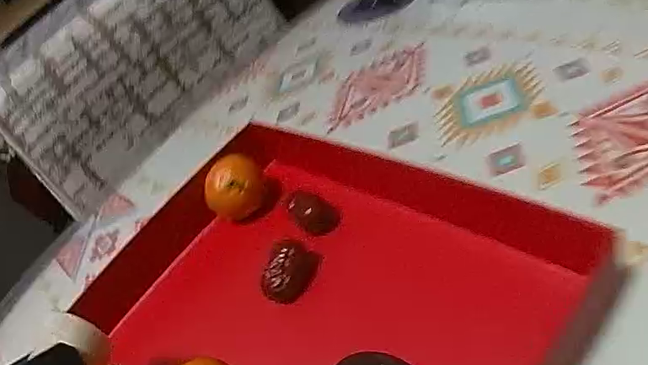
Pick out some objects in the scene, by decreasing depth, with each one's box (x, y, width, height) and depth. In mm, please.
1. orange tangerine: [204, 154, 61, 67], 278 mm
2. dried red date: [287, 191, 52, 45], 258 mm
3. dried red date: [261, 239, 55, 64], 238 mm

